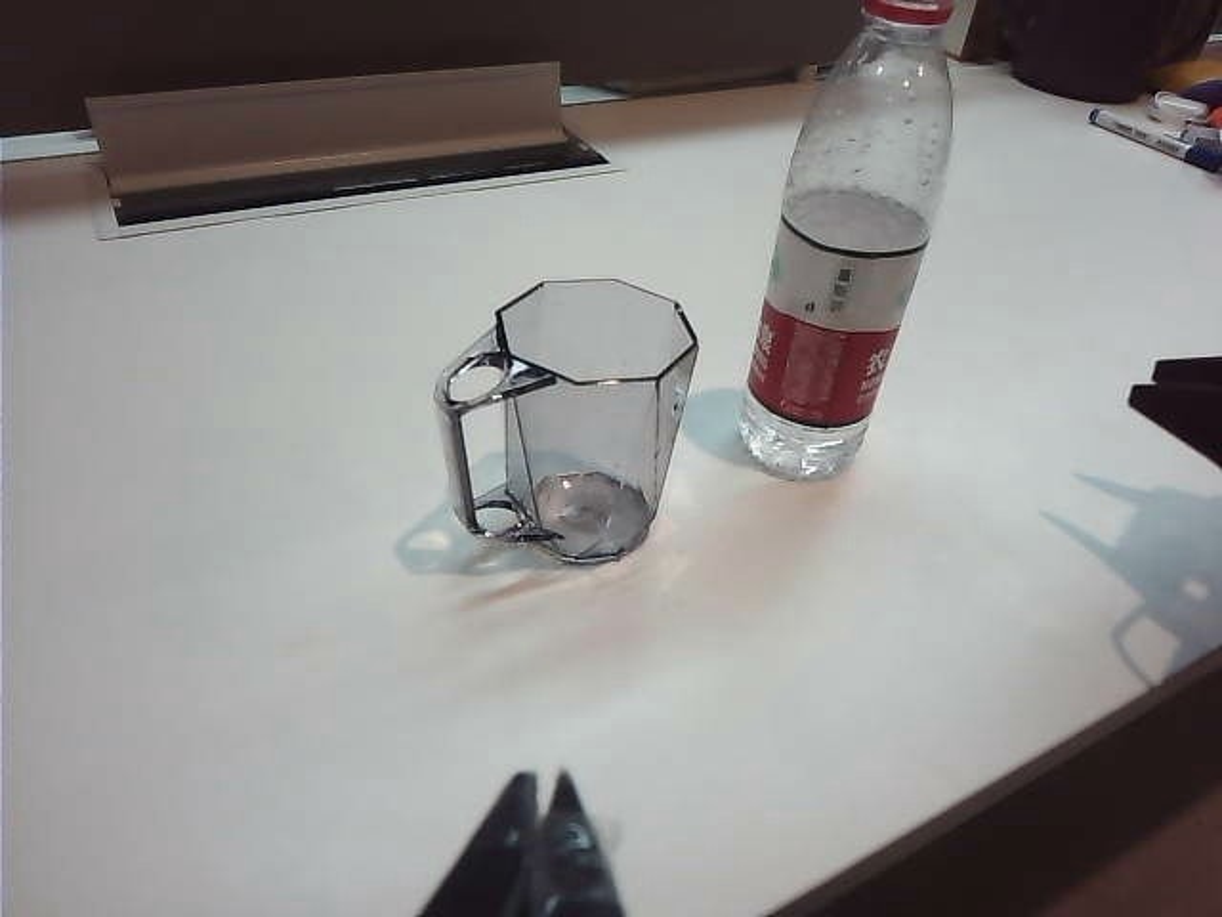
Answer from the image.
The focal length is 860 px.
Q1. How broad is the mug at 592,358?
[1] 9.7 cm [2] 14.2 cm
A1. [1] 9.7 cm

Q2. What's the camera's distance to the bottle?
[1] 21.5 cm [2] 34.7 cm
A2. [2] 34.7 cm

